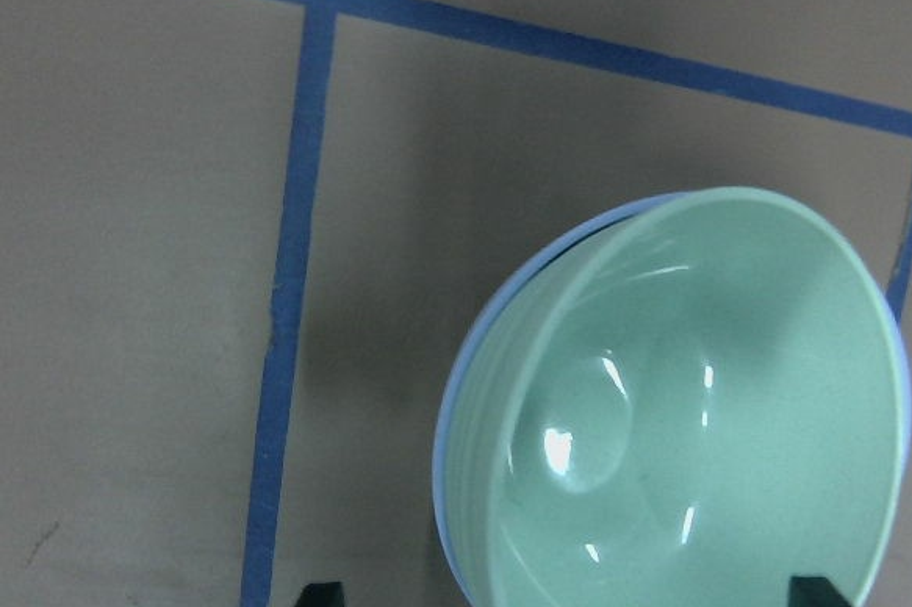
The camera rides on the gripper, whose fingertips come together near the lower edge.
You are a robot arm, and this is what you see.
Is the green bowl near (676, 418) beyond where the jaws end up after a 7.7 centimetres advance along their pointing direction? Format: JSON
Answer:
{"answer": true}
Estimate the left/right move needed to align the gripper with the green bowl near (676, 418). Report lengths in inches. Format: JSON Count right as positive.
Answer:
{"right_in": 2.0}
